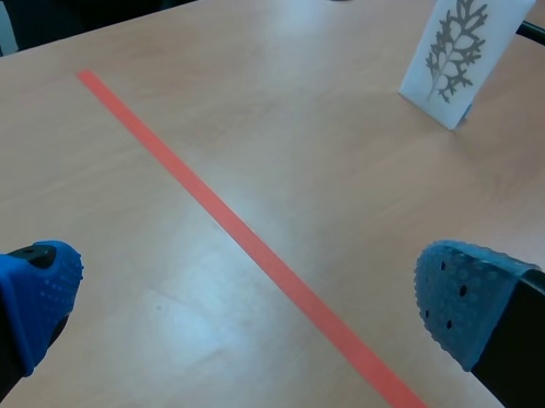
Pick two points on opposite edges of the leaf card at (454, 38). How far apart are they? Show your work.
Real size ≈ 8.9 cm
Edge pixels: (427, 22), (496, 64)
Size in pixels = √((496 - 427)² + (64 - 22)²) = 81 px
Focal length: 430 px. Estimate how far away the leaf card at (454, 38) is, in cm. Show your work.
Distance from the camera = focal length × real size / size in pixels = 430 × 8.9 / 81 = 47.2 cm
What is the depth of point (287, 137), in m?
0.478
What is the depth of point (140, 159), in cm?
44.7
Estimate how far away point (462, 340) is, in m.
0.095
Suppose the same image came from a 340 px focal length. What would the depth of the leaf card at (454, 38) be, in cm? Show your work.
Distance from the camera = focal length × real size / size in pixels = 340 × 8.9 / 81 = 37.4 cm
